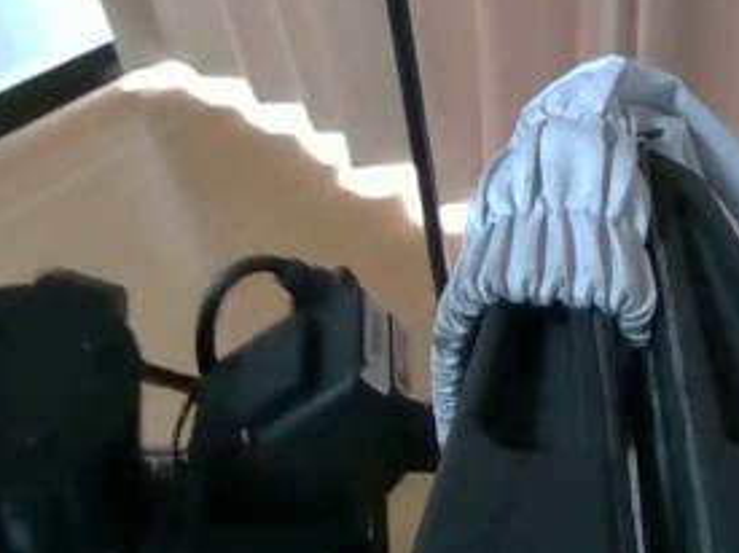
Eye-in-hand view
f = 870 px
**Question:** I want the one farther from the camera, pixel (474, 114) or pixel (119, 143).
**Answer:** pixel (119, 143)

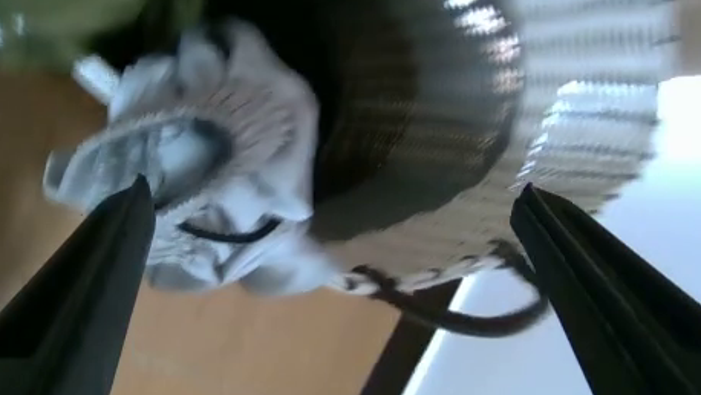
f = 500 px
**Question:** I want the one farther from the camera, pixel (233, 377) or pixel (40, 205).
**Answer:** pixel (233, 377)

